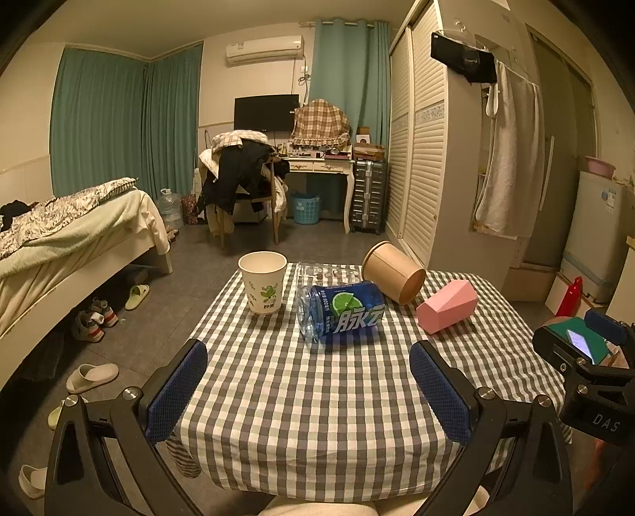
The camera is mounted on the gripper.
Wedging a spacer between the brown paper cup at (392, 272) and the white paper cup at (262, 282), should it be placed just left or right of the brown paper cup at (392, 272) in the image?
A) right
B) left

B

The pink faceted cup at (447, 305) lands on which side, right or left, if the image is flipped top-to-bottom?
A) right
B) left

A

